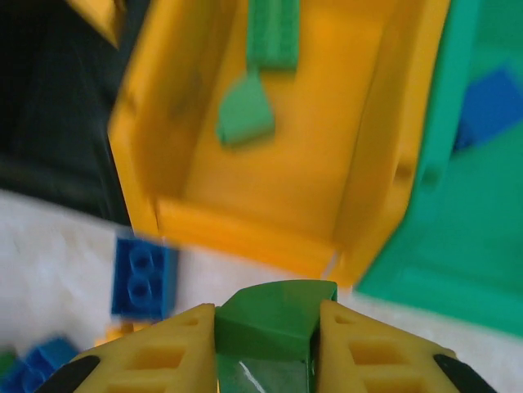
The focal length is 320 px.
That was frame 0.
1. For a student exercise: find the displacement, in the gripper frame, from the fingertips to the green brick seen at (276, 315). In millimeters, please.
3mm to the right, then 15mm up, then 12mm back
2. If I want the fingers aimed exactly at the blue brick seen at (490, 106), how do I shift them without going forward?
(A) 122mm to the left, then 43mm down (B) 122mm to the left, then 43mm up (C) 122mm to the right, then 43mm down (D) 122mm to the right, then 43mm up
D
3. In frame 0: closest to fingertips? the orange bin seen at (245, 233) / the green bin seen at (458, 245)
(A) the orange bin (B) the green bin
A
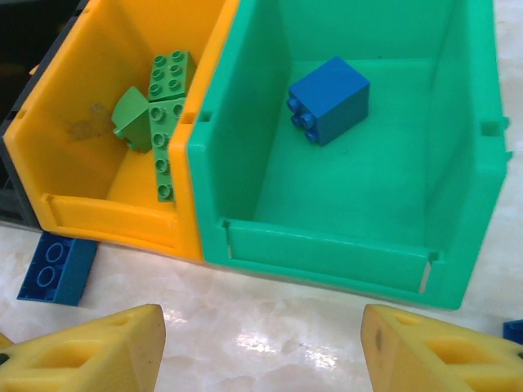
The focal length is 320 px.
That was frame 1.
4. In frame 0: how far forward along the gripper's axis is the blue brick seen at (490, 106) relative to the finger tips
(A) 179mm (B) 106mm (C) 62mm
B
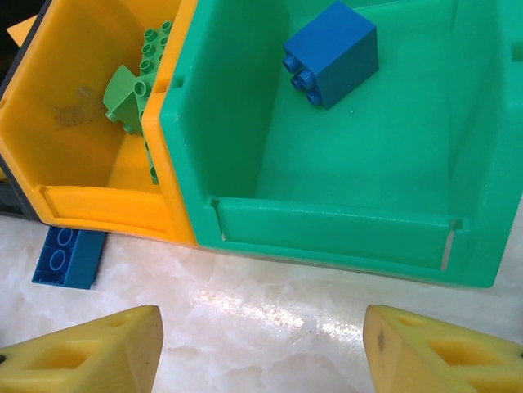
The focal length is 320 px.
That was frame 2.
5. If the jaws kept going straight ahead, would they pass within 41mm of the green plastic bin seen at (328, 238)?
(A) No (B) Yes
B
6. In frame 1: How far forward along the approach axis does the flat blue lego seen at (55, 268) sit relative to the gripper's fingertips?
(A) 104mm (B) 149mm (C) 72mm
A
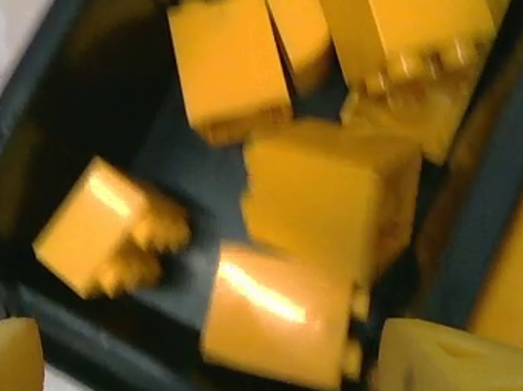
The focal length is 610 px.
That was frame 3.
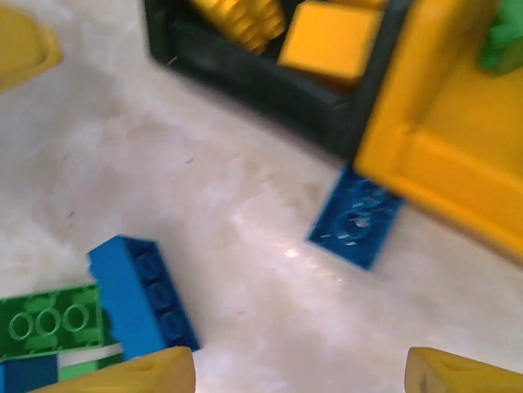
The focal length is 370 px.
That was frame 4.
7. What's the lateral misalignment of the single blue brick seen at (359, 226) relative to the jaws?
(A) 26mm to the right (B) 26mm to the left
A
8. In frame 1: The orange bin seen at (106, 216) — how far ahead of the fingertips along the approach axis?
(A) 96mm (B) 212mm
A
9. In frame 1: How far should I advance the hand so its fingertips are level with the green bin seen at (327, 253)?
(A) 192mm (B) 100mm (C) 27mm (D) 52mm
D
